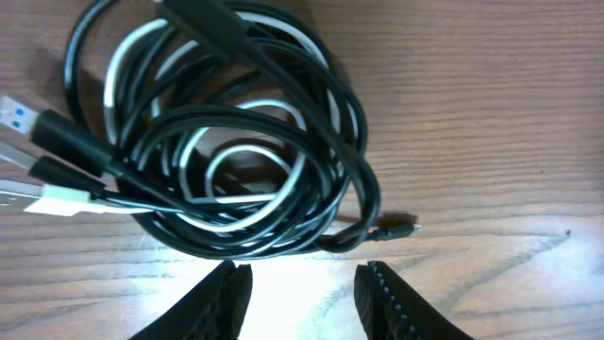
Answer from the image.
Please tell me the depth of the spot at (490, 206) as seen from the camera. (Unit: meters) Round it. 0.20
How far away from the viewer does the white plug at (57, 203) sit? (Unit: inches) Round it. 4
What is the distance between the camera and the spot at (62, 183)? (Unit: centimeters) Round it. 11
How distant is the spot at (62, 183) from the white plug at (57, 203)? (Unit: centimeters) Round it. 1
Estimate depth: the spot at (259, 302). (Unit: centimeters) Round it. 18
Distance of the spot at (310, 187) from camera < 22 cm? Yes
